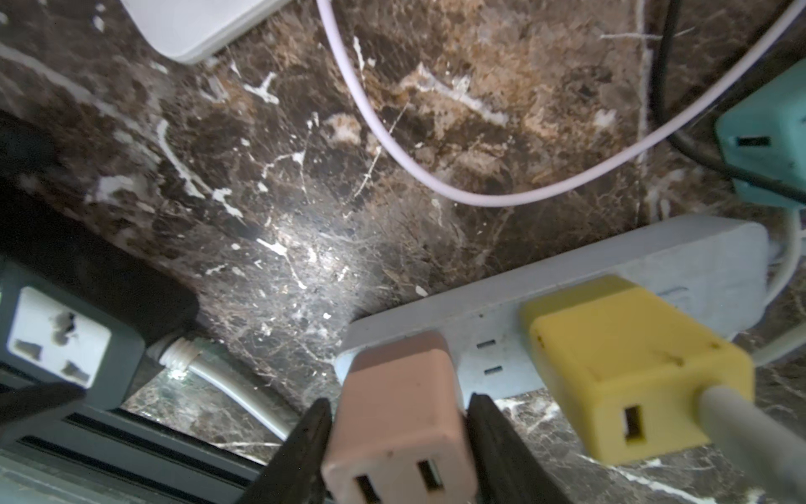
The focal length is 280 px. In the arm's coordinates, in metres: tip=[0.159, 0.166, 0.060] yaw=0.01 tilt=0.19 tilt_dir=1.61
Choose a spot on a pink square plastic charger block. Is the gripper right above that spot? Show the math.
Pink square plastic charger block: at (392, 379)
Spot straight below the gripper: (403, 411)
Offset right in the image ≈ -0.004 m
Offset up in the image ≈ 0.010 m
Image right, in the arm's axes = (cos(yaw), sin(yaw)) = (cos(0.01), sin(0.01)) = (1.000, 0.010)
Image up, in the arm's axes = (-sin(yaw), cos(yaw)) = (-0.010, 1.000)
Move = offset right × image right + offset up × image up = -0.004 × (1.000, 0.010) + 0.010 × (-0.010, 1.000) = (-0.004, 0.010) m
Target = tip + move = (0.159, 0.166) + (-0.004, 0.010) = (0.155, 0.176) m
Distance to move = √((-0.004)² + 0.010²) = 0.011 m
Lined up (within 0.02 m)? 0.011 < 0.02, so yes
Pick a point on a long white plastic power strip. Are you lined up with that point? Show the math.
Long white plastic power strip: at (493, 323)
Spot straight below the gripper: (403, 411)
Offset right in the image ≈ 0.036 m
Offset up in the image ≈ 0.018 m
Image right, in the arm's axes = (cos(yaw), sin(yaw)) = (cos(0.01), sin(0.01)) = (1.000, 0.010)
Image up, in the arm's axes = (-sin(yaw), cos(yaw)) = (-0.010, 1.000)
Move = offset right × image right + offset up × image up = 0.036 × (1.000, 0.010) + 0.018 × (-0.010, 1.000) = (0.036, 0.018) m
Target = tip + move = (0.159, 0.166) + (0.036, 0.018) = (0.195, 0.184) m
Distance to move = √(0.036² + 0.018²) = 0.040 m
Lined up (within 0.02 m)? 0.040 ≥ 0.02, so no
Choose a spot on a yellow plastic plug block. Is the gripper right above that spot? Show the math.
Yellow plastic plug block: at (632, 371)
Spot straight below the gripper: (403, 411)
Offset right in the image ≈ 0.057 m
Offset up in the image ≈ 0.028 m
Image right, in the arm's axes = (cos(yaw), sin(yaw)) = (cos(0.01), sin(0.01)) = (1.000, 0.010)
Image up, in the arm's axes = (-sin(yaw), cos(yaw)) = (-0.010, 1.000)
Move = offset right × image right + offset up × image up = 0.057 × (1.000, 0.010) + 0.028 × (-0.010, 1.000) = (0.057, 0.029) m
Target = tip + move = (0.159, 0.166) + (0.057, 0.029) = (0.216, 0.195) m
Distance to move = √(0.057² + 0.029²) = 0.064 m
Lined up (within 0.02 m)? 0.064 ≥ 0.02, so no
